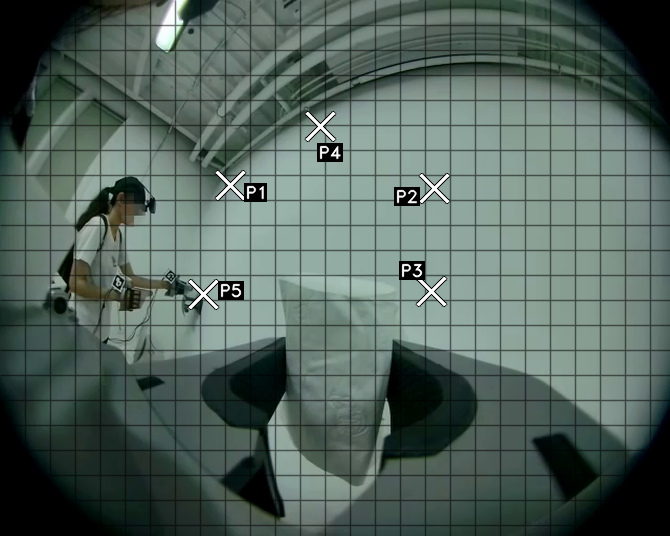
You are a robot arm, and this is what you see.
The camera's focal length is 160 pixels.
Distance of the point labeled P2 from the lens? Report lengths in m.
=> Around 0.312 m
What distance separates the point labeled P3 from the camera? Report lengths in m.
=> Around 0.262 m
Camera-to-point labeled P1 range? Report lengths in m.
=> Around 1.187 m
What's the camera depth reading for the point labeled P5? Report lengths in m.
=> Around 0.786 m
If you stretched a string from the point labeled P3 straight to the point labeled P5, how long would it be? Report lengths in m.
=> Around 1.118 m
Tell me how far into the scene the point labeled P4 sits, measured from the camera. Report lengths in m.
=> Around 0.703 m
